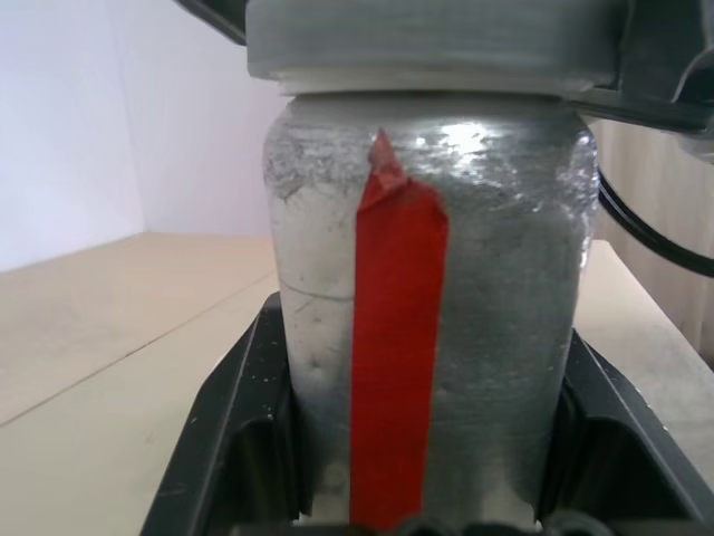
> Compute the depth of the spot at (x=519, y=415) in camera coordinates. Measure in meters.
It's roughly 0.059 meters from the lens.
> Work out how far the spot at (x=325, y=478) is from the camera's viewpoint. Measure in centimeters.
6.4 centimeters.
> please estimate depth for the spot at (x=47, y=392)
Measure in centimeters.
Estimated at 29.9 centimeters.
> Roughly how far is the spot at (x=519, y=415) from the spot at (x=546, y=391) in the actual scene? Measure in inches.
~0.2 inches
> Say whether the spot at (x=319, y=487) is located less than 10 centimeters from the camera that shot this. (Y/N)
Y
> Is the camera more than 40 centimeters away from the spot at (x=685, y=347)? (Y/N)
N
